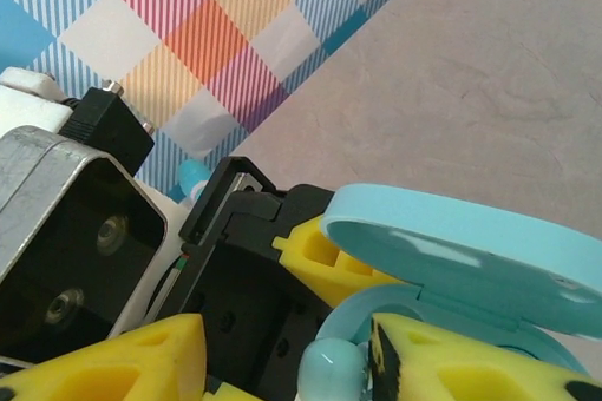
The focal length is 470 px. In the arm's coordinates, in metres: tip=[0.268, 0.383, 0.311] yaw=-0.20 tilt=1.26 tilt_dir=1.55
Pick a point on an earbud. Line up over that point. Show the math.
Earbud: at (333, 381)
Where the gripper would land: (313, 356)
Gap right in the image ≈ 0.003 m
Gap up in the image ≈ -0.006 m
Image right, in the arm's axes = (cos(yaw), sin(yaw)) = (cos(-0.20), sin(-0.20)) = (0.980, -0.199)
Image up, in the arm's axes = (-sin(yaw), cos(yaw)) = (0.199, 0.980)
Move = gap right · image right + gap up · image up = 0.003 · (0.980, -0.199) + (-0.006) · (0.199, 0.980) = (0.002, -0.006) m
Target = tip + move = (0.268, 0.383) + (0.002, -0.006) = (0.270, 0.377) m
Length of the move = √(0.002² + (-0.006)²) = 0.006 m
Lined up before the move (within 0.02 m)? 0.006 < 0.02, so yes
